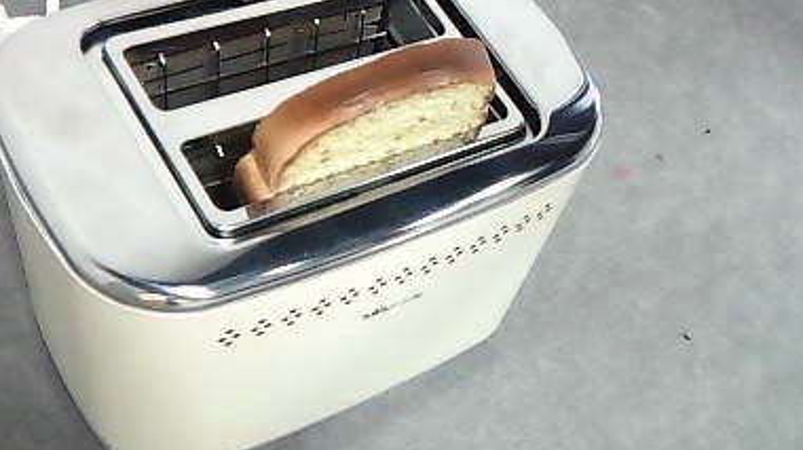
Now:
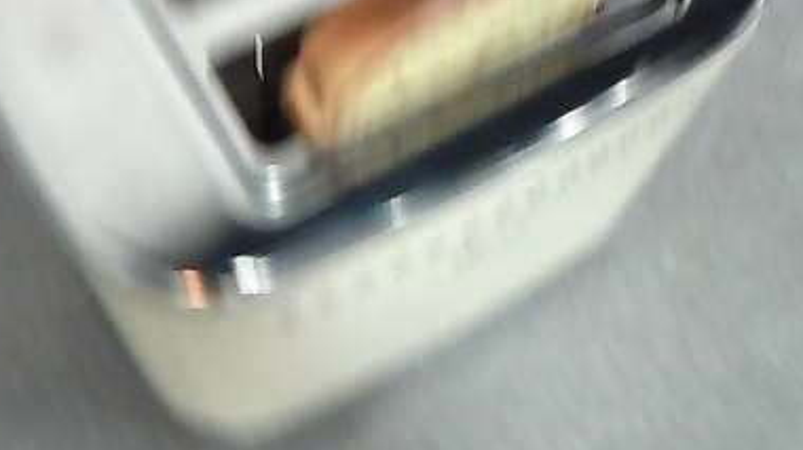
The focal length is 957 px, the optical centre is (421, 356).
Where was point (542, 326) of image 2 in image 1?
[436, 410]
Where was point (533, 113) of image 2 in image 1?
[429, 196]
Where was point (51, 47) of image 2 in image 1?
[62, 125]
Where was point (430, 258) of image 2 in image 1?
[343, 310]
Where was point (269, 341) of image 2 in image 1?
[211, 364]
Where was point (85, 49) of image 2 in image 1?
[88, 128]
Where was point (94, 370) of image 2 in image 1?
[43, 427]
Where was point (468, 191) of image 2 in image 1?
[374, 246]
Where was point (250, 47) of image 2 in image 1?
[214, 137]
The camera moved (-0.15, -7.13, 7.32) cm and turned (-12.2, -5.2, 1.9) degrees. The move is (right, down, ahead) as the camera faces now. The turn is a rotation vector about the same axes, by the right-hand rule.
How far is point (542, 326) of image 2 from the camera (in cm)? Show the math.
Match in image 1: (436, 410)
Lens distortion: small
Without the rotation = (436, 410) rotated by (12.2, 5.2, -1.9) degrees = (523, 203)
Parallax in y = 203 - 326 = -123 px
Pixels from centre = 203 - 356 = -153 px
Depth = (focal length * move down - pixels from centre * move ahead) / parallax = (957 * (-7.13) - (-153) * 7.32) / (-123) = (-6823.41 - (-1119.96)) / (-123) = -5703.45 / (-123) = 46.4 cm
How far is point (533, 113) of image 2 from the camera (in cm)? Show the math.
Match in image 1: (429, 196)
Lens distortion: small
Without the rotation = (429, 196) rotated by (12.2, 5.2, -1.9) degrees = (510, -28)
Parallax in y = -28 - 113 = -141 px
Pixels from centre = -28 - 356 = -384 px
Depth = (focal length * move down - pixels from centre * move ahead) / parallax = (957 * (-7.13) - (-384) * 7.32) / (-141) = (-6823.41 - (-2810.88)) / (-141) = -4012.53 / (-141) = 28.5 cm
